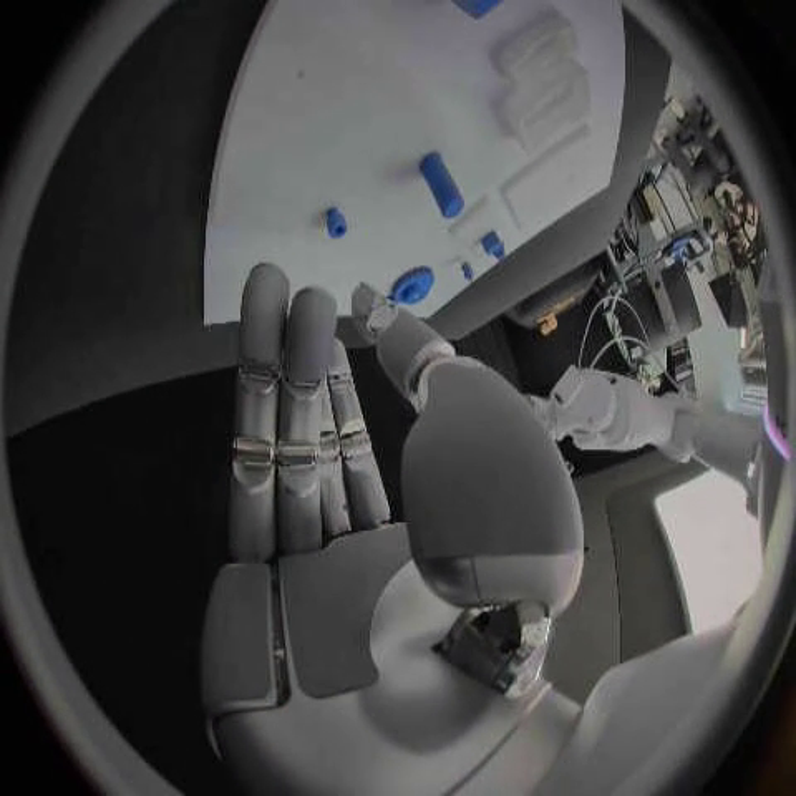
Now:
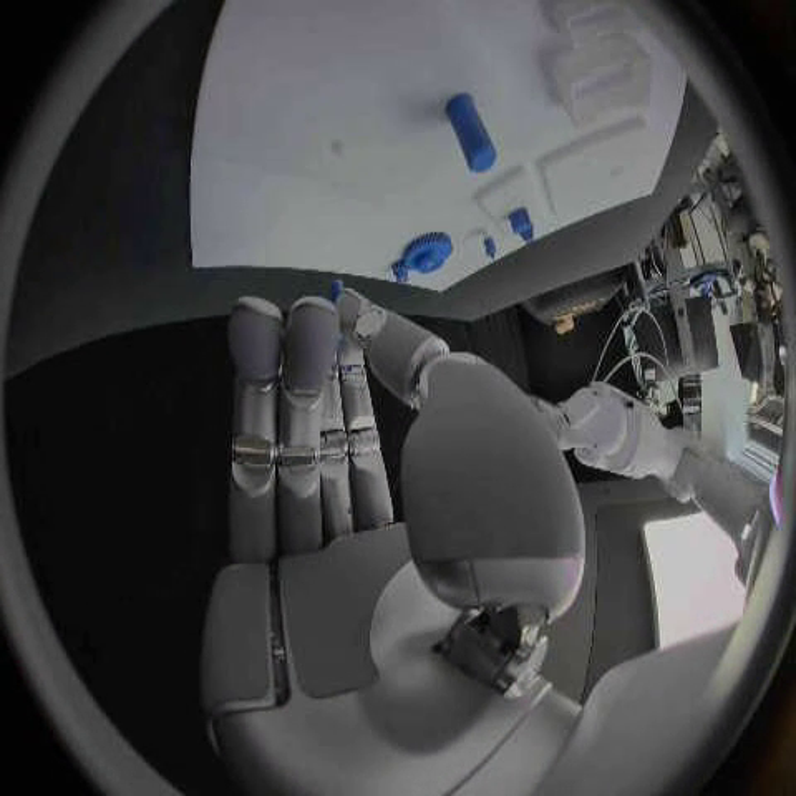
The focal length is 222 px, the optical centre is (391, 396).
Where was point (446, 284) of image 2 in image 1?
[433, 310]
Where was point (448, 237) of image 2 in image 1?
[429, 270]
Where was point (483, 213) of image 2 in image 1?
[458, 243]
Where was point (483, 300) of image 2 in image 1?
[467, 319]
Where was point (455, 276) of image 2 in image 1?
[439, 302]
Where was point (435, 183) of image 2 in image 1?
[414, 226]
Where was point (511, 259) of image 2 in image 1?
[487, 277]
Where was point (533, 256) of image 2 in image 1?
[507, 270]
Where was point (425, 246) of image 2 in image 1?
[410, 281]
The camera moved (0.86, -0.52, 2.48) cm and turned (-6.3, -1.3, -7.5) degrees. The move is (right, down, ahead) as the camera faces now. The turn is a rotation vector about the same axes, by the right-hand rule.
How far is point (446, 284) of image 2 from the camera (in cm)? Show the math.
In image 1: (433, 310)
Lens distortion: too large to triangulate
Depth by eye ≈ 38.6 cm
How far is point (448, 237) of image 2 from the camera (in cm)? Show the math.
In image 1: (429, 270)
Lens distortion: too large to triangulate
Depth by eye ≈ 23.4 cm
